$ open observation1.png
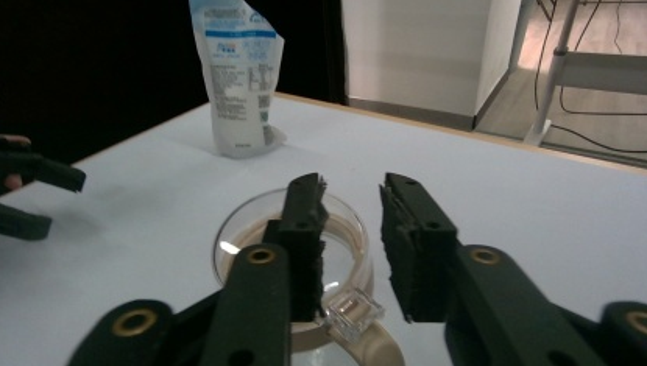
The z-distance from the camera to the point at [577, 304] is 0.230 m.
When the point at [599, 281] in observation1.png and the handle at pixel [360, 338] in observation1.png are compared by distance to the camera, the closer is the handle at pixel [360, 338] in observation1.png.
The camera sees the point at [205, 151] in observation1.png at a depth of 0.468 m.
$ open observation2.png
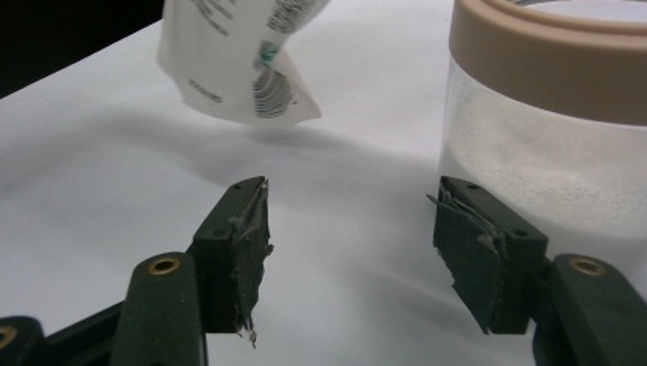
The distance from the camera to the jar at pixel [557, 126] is 0.085 m.
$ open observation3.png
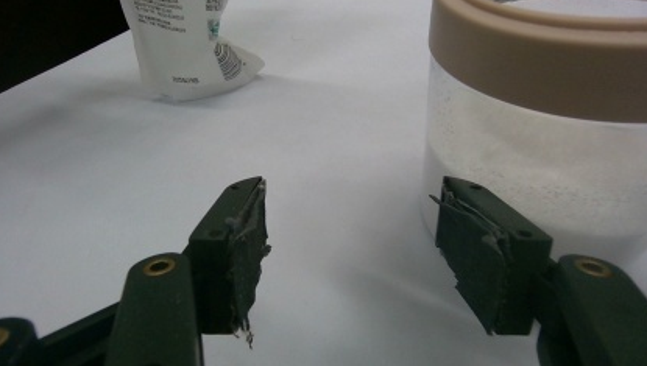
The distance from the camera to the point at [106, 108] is 0.272 m.
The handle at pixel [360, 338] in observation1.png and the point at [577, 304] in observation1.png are 0.185 m apart.
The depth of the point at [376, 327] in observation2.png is 0.124 m.
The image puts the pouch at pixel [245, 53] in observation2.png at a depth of 0.166 m.
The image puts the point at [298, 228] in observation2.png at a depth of 0.163 m.
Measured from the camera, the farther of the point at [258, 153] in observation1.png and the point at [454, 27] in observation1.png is the point at [454, 27] in observation1.png.
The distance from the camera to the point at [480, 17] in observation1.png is 1.414 m.
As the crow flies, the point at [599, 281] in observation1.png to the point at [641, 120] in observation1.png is 1.948 m.
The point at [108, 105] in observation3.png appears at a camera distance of 0.276 m.
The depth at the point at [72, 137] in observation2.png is 0.254 m.
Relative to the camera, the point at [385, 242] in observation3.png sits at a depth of 0.147 m.
